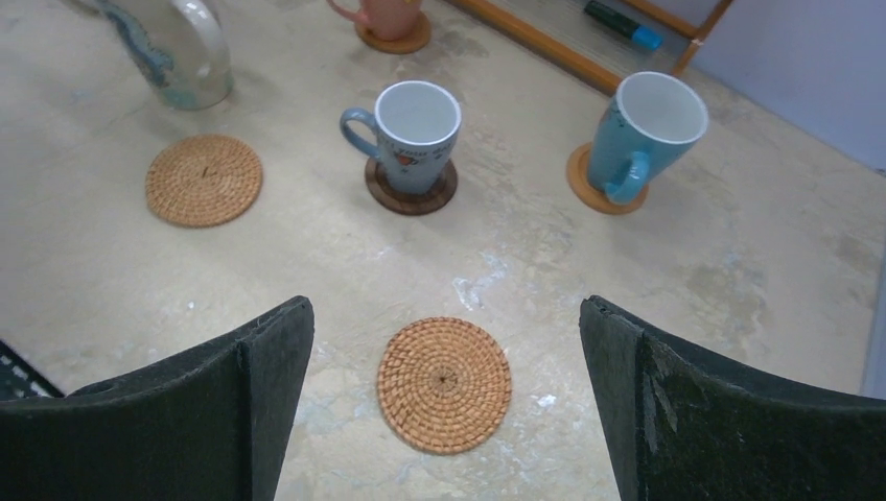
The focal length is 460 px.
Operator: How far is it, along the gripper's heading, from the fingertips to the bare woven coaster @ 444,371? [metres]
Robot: approximately 0.07 m
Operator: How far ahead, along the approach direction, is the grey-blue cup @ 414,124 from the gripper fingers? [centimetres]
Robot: approximately 25 cm
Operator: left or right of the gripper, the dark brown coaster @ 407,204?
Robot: left
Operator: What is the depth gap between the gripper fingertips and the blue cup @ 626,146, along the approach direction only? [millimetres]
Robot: approximately 237 mm
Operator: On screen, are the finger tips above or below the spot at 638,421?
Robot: above
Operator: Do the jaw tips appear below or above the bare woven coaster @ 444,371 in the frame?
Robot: above
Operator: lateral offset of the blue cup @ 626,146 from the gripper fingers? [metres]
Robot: right: 0.15 m
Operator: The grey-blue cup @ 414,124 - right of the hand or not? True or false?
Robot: false
